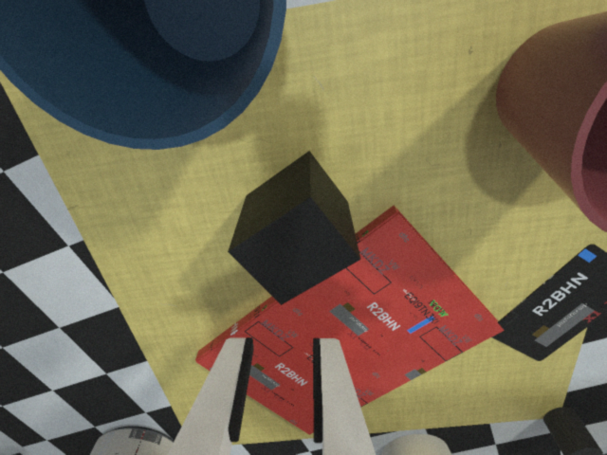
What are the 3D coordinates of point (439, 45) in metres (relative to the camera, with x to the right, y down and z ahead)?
(0.061, -0.081, 0.166)

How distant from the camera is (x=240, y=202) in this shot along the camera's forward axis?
0.205 m

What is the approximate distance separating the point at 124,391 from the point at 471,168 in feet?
0.953

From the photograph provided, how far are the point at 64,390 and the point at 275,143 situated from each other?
0.258 meters

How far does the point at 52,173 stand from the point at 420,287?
21.5 centimetres

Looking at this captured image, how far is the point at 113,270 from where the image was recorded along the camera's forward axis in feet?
0.750

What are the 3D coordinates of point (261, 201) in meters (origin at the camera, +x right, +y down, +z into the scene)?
(-0.020, -0.012, 0.177)

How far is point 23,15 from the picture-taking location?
10.0 cm

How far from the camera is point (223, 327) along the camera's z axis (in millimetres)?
252

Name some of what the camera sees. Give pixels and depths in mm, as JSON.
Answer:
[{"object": "card", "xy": [559, 306], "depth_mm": 241}, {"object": "block", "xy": [295, 230], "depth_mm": 149}, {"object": "book", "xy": [371, 318], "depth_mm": 235}, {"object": "cap", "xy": [570, 432], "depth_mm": 278}]

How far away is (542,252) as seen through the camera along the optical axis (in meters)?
0.221

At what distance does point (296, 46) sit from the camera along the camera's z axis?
0.166 m

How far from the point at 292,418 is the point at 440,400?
11.6 centimetres

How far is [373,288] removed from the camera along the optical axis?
223mm

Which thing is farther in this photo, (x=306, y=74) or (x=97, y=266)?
(x=97, y=266)

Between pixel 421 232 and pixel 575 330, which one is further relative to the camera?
pixel 575 330

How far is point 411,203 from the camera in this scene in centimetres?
20.5

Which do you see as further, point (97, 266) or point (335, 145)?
point (97, 266)
